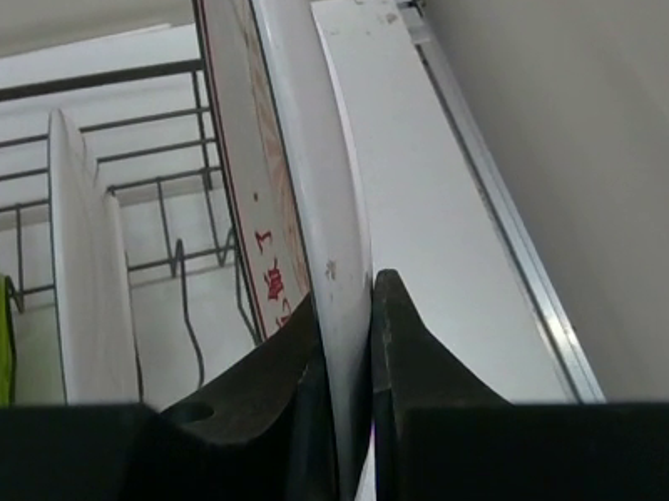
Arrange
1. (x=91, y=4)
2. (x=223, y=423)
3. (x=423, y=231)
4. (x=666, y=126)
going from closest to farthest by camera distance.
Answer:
(x=223, y=423) < (x=666, y=126) < (x=423, y=231) < (x=91, y=4)

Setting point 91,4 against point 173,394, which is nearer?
point 173,394

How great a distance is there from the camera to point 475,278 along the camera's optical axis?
17.94 inches

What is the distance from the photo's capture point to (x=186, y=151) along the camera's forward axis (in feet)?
1.595

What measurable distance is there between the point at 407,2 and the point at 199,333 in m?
0.335

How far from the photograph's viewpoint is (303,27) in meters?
0.115

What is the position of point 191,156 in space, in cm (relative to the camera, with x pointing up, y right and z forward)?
(6.9, -10.3, 48.5)

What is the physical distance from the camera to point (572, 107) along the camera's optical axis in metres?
0.424

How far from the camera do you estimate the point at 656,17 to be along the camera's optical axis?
1.071 ft

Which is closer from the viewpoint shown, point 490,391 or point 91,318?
point 490,391

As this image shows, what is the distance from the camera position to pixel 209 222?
0.465 m

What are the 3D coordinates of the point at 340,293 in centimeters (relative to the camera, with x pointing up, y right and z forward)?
(-0.7, 0.1, 10.9)

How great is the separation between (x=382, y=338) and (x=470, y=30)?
485mm

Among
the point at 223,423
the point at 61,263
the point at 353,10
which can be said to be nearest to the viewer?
the point at 223,423

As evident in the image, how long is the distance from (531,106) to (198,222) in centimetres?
25.4

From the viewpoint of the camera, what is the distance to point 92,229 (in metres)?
0.274

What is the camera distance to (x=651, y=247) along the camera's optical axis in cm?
38.7

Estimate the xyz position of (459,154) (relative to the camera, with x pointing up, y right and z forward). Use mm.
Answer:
(73, 95, 492)

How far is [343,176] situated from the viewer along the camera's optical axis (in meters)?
0.116

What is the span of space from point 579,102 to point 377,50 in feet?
0.593

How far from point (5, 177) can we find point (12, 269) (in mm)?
68

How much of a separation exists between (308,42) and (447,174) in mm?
382
